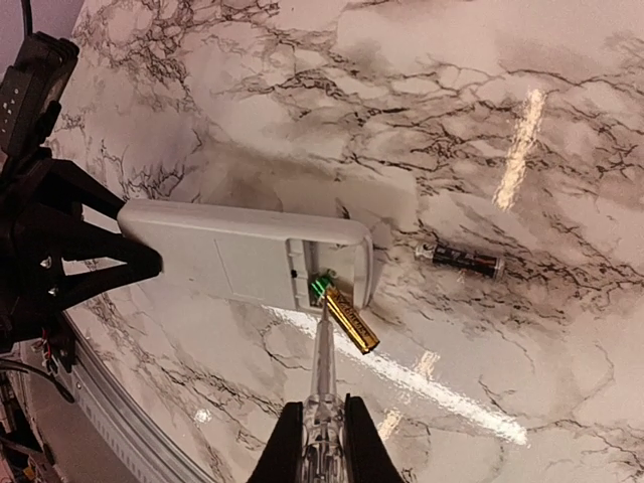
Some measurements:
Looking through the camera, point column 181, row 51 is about 9.4 in away.
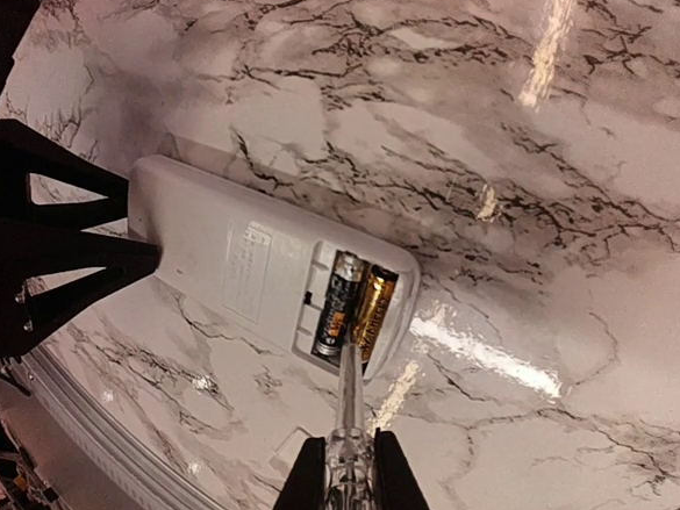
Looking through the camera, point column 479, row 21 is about 4.1 in away.
